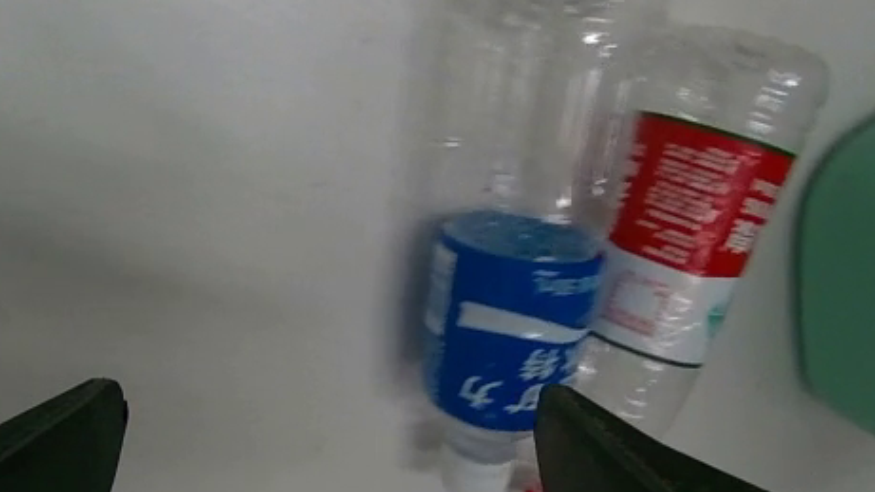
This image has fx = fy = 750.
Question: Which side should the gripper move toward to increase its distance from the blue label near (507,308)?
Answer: left

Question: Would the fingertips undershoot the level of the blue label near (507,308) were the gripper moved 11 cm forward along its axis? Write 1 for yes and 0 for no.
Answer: 0

